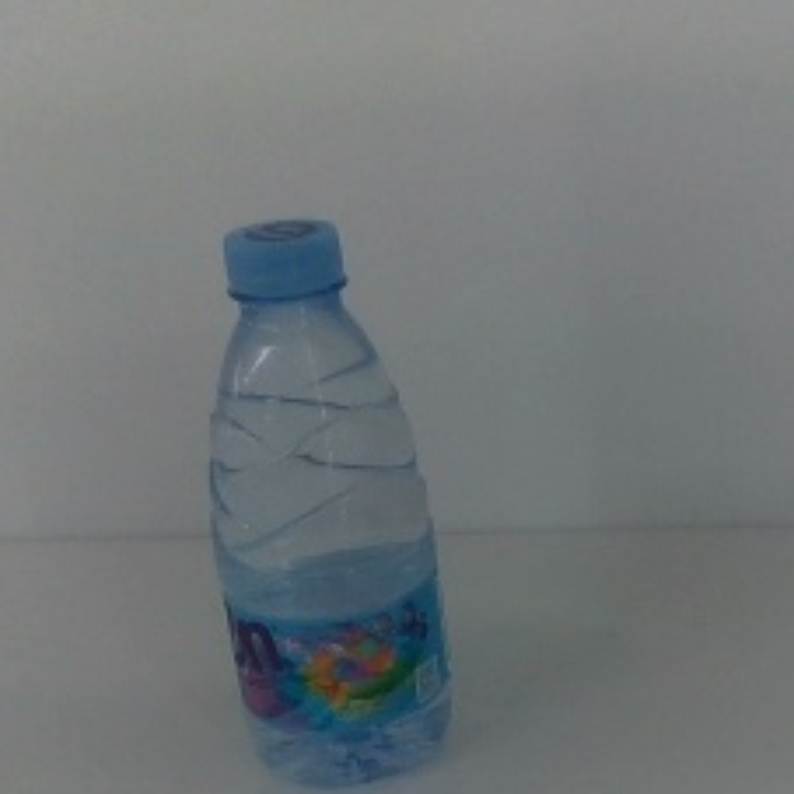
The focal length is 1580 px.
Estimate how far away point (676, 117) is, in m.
0.575
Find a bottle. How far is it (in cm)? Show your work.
Location: (327, 557)
Edge pixels: (271, 222), (364, 781)
Apparent span = √((364 - 271)² + (781 - 222)²) = 567 px
True span ≈ 16.6 cm
Depth = focal length × true span / apparent span = 1580 × 16.6 / 567 = 46.3 cm
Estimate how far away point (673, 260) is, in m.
0.601
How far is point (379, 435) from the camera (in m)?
0.453
